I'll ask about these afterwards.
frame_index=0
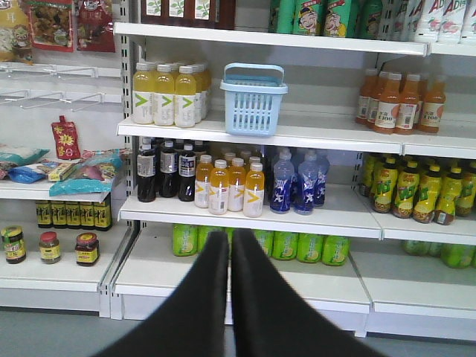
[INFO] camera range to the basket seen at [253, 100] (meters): 1.06
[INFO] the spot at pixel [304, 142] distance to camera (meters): 1.13
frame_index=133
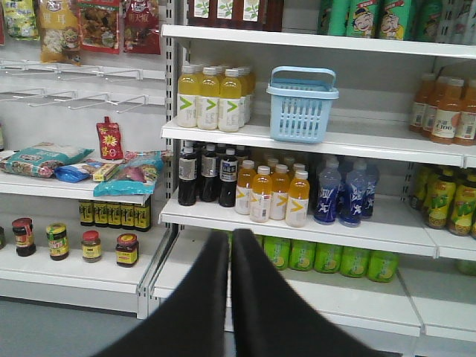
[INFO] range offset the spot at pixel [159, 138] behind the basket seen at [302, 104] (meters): 0.49
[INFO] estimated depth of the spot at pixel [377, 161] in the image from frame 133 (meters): 1.42
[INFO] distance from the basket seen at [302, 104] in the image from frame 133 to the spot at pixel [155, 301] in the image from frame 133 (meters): 0.83
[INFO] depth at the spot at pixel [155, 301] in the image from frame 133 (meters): 1.28
